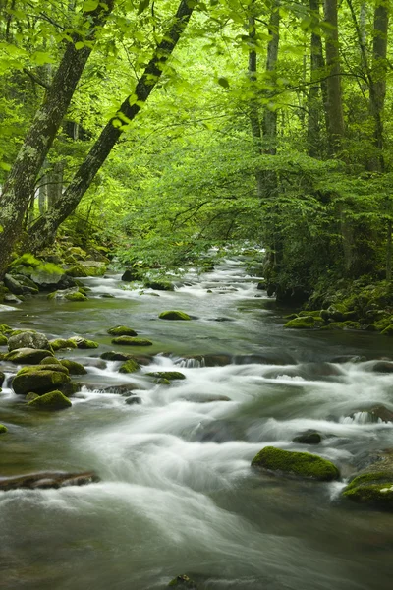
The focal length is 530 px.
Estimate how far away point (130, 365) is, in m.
9.172
